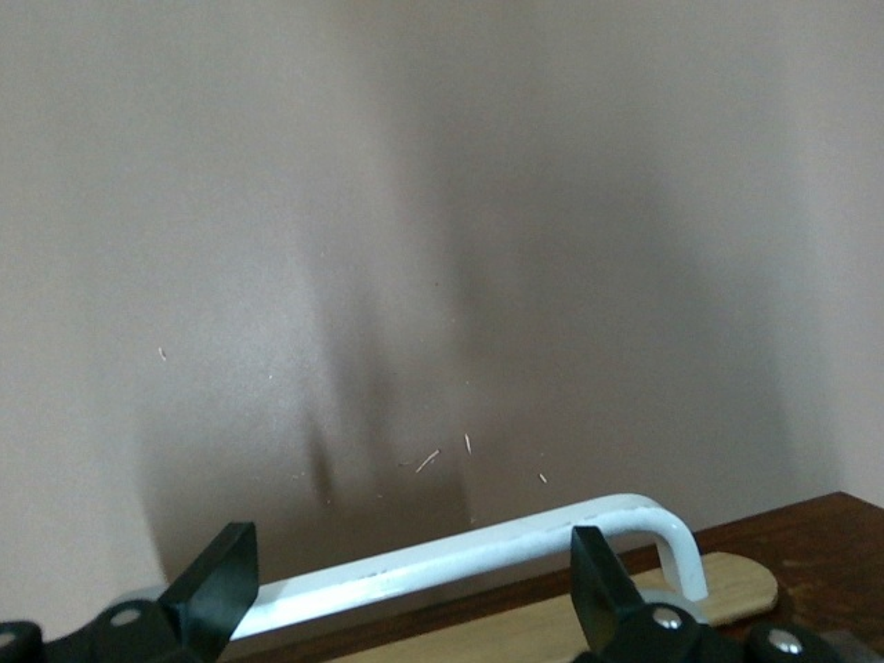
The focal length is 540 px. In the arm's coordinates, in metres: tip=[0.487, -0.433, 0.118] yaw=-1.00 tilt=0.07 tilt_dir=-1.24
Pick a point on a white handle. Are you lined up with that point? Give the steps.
White handle: pixel (323, 593)
Where the gripper would land: (412, 539)
Gap right in the image ~ -0.025 m
Gap up in the image ~ -0.008 m
Image right, in the arm's axes = (cos(yaw), sin(yaw)) = (cos(-1.00), sin(-1.00)) = (0.540, -0.841)
Image up, in the arm's axes = (-sin(yaw), cos(yaw)) = (0.841, 0.540)
Move = gap right * image right + gap up * image up = -0.025 * (0.540, -0.841) + (-0.008) * (0.841, 0.540) = (-0.020, 0.017) m
New position = tip + move = (0.487, -0.433) + (-0.020, 0.017) = (0.467, -0.416) m
Distance to move = sqrt((-0.020)**2 + 0.017**2) = 0.026 m
Lined up (within 0.02 m)? 0.026 >= 0.02, so no
